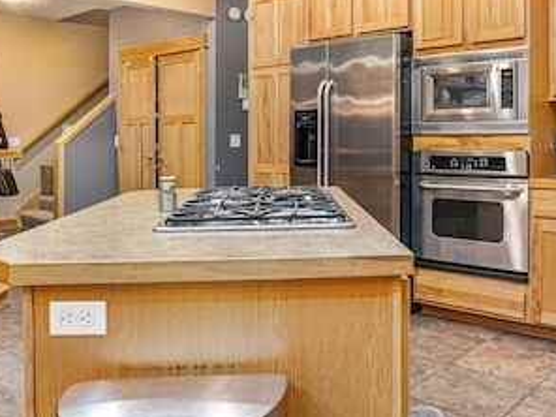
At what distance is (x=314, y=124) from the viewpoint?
3.98 metres

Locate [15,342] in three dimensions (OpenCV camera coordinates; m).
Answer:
(-1.40, 0.71, 3.43)

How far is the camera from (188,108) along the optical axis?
5.98 metres

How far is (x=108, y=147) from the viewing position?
23.1ft

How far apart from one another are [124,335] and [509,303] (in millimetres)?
2564

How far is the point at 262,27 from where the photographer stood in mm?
4419

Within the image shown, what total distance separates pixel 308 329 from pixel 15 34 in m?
7.06

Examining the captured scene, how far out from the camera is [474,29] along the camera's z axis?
3240mm

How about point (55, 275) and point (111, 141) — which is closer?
point (55, 275)

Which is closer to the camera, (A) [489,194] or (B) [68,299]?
(B) [68,299]

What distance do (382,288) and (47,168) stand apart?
6904 millimetres

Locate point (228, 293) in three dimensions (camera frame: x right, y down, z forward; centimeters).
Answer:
(-10, 18, 130)

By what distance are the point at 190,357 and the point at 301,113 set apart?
9.64 feet

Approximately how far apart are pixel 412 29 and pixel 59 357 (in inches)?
116

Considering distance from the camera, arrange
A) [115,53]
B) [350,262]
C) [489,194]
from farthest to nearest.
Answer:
[115,53] → [489,194] → [350,262]

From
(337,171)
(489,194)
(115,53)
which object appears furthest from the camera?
(115,53)

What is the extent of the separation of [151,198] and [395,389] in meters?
1.34

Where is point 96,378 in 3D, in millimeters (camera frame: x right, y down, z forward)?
(-379, 353, 1338)

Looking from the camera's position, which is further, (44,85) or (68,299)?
(44,85)

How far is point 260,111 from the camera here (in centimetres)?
447

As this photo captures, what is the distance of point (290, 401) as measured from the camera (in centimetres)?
133

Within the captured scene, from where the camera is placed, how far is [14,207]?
24.2 ft

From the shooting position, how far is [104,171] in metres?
7.01
